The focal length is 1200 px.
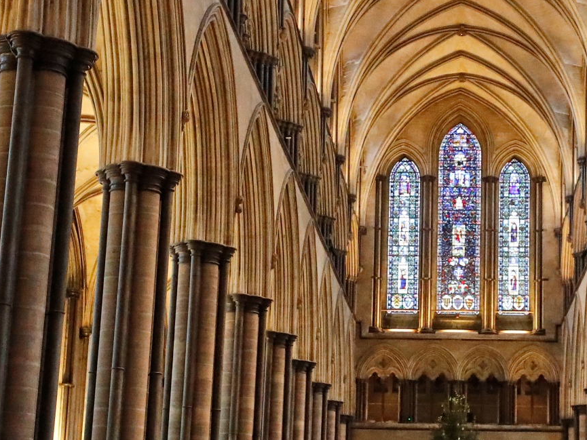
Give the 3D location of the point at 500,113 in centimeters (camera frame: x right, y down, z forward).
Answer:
(722, -373, 4170)

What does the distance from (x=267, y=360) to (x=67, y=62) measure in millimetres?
15053

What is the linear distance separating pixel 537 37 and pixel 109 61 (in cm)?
2248

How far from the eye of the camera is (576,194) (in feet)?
120

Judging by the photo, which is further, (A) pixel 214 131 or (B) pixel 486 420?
(B) pixel 486 420

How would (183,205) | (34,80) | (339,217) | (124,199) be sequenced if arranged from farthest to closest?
(339,217) > (183,205) > (124,199) > (34,80)

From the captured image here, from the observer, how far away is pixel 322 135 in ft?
108

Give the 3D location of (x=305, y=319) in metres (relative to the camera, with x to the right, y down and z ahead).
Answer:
(0.30, 2.51, 30.20)

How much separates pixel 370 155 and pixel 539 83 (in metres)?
6.54

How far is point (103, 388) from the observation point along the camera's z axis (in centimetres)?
1536

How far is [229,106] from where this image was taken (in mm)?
20037

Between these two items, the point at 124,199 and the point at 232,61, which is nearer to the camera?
the point at 124,199

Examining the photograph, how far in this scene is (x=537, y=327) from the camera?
40.2 m

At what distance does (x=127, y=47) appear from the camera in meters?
15.8

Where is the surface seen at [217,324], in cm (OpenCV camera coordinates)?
(-123, 173, 1998)

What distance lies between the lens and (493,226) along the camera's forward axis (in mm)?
41124

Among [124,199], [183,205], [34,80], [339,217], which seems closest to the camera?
[34,80]

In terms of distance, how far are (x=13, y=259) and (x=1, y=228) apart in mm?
339

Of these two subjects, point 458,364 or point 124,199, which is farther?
point 458,364

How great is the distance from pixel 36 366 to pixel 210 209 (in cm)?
821

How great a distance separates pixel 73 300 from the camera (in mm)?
33450

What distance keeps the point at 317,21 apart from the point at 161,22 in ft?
53.3

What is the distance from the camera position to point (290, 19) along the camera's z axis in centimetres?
2737
